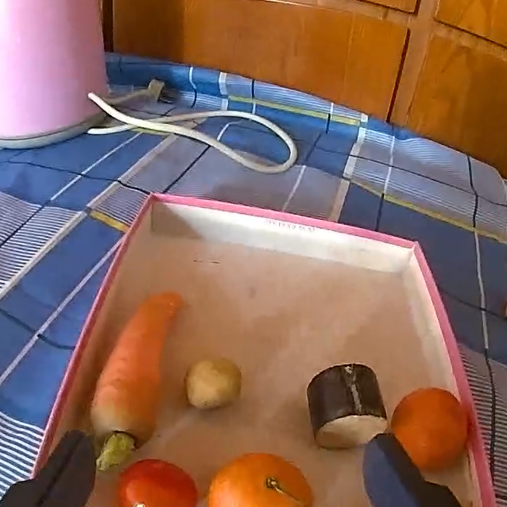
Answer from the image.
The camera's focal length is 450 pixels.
distance from the small potato at (213, 380) to the tomato at (156, 495):
6 cm
estimated depth of the small potato:
20 cm
depth reading for the tomato at (156, 495):
16 cm
